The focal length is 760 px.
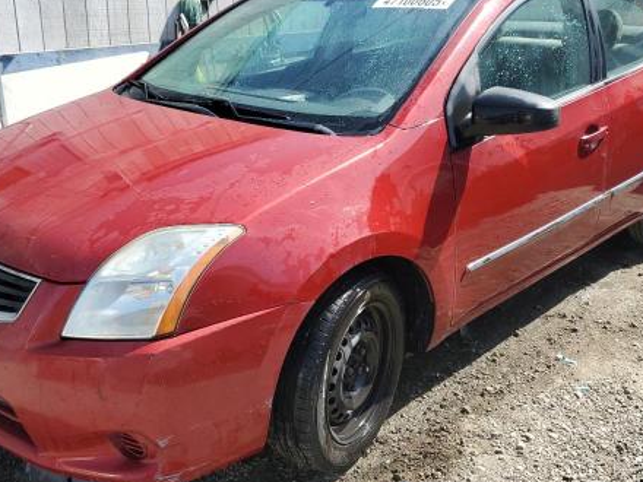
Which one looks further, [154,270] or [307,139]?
[307,139]

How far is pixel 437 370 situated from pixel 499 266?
58cm

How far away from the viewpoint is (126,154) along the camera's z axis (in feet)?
8.24

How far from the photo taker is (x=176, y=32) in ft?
23.2

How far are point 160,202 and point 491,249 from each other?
135 cm

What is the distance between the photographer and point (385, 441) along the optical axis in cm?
283

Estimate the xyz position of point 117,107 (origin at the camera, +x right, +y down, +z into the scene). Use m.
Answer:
(-0.82, -0.54, 3.04)

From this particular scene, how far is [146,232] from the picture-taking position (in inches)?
81.8

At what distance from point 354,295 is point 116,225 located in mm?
757

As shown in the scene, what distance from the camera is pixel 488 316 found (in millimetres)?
3790

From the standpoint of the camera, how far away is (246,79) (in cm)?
307

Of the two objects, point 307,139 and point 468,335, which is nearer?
point 307,139

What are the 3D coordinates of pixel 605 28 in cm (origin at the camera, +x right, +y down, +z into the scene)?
(134, -100, 362)

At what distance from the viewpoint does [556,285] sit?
4.17 metres

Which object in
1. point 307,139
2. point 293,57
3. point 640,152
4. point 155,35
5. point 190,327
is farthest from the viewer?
point 155,35

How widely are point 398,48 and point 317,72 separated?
32 centimetres

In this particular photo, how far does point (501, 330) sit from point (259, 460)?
1482 millimetres

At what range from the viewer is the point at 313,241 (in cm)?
220

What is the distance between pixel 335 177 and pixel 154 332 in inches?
29.1

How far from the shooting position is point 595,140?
3.35 m

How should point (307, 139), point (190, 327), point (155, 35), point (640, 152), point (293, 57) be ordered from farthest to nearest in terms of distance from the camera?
point (155, 35) > point (640, 152) > point (293, 57) > point (307, 139) > point (190, 327)

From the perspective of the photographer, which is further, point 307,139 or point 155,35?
point 155,35

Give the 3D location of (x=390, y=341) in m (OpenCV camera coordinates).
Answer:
(0.25, 0.36, 2.70)
